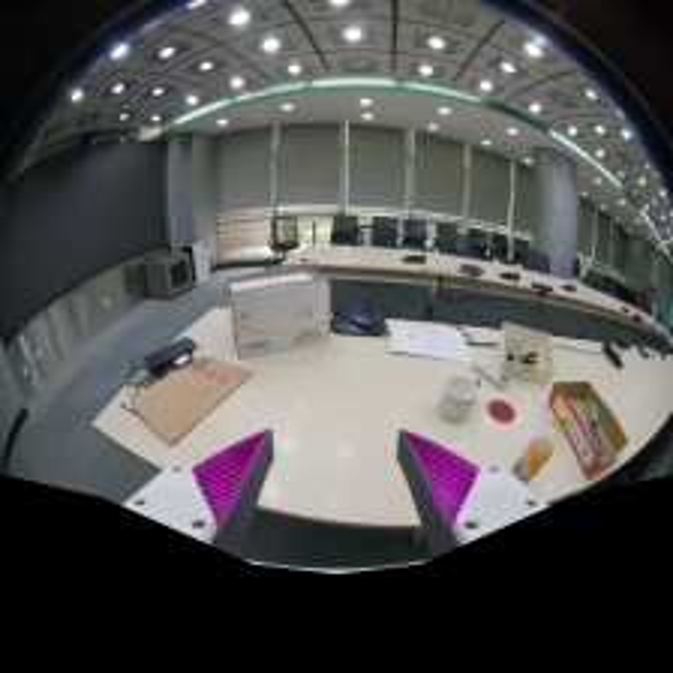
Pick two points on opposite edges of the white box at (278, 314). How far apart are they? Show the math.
Actual size ≈ 31.6 cm
Edges: (231, 320), (330, 308)
Size in the image = √((330 − 231)² + (320 − 308)²) = 100 px
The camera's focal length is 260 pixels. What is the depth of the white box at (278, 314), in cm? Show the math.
Distance from the camera = focal length × actual size / size in the image = 260 × 31.6 / 100 = 82.2 cm
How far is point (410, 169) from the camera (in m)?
4.481
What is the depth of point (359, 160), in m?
4.423
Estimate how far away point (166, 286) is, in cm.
326.0
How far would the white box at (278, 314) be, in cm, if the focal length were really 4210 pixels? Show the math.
Distance from the camera = focal length × actual size / size in the image = 4210 × 31.6 / 100 = 1330.4 cm
